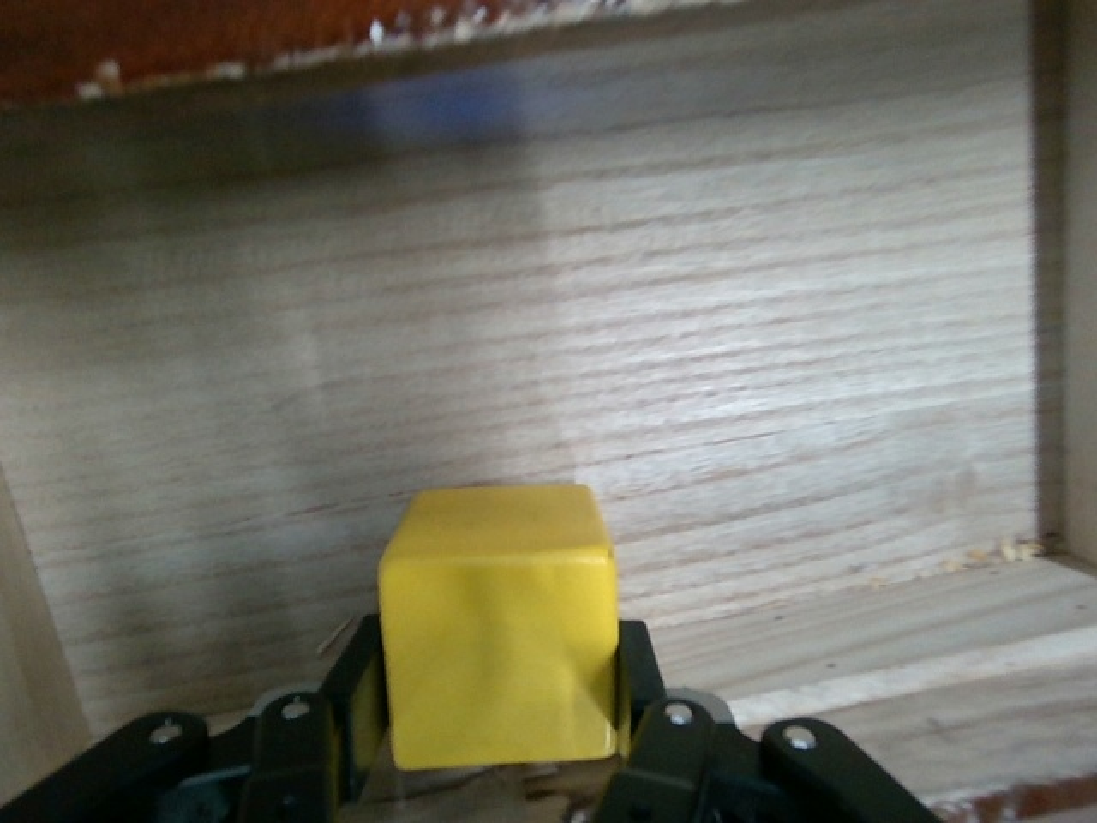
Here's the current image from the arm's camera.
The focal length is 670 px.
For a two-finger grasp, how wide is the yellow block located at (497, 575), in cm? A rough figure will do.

5cm

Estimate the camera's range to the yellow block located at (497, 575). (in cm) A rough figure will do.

14cm

